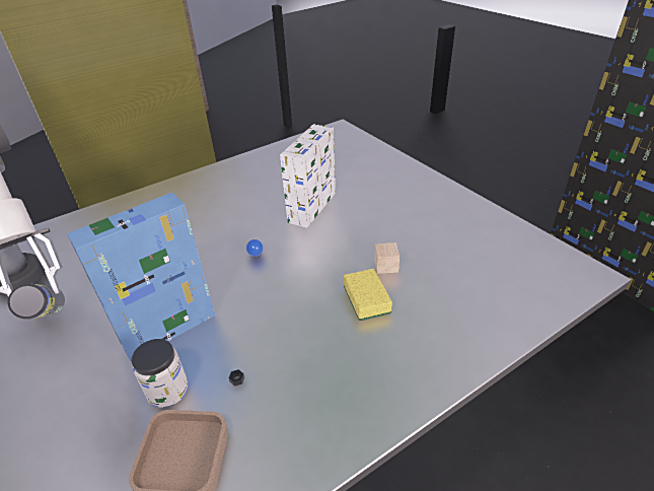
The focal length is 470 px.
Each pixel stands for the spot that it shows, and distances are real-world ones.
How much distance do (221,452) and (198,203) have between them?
79.4 centimetres

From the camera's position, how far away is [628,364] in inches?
65.23

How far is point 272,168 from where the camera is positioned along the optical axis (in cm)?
152.2

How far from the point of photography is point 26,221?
29.43 inches

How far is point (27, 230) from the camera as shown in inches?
29.20

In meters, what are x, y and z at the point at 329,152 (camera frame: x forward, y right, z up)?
(1.278, 0.004, 0.249)

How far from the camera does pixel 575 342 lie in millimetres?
1738

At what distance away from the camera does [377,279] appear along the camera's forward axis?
3.451 feet

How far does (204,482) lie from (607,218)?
174.1cm

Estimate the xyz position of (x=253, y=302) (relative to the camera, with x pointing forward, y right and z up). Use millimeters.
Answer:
(1060, -165, -129)

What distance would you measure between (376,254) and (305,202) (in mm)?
245

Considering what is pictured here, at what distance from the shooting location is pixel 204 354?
37.45 inches

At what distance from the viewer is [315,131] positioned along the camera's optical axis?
124.9 centimetres

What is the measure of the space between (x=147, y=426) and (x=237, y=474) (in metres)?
0.180

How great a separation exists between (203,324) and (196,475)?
333 mm

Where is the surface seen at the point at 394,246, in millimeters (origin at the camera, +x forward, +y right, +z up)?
(1118, 158, -1)

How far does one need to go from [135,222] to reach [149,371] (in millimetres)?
256

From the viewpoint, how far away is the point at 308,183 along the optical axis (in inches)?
47.61
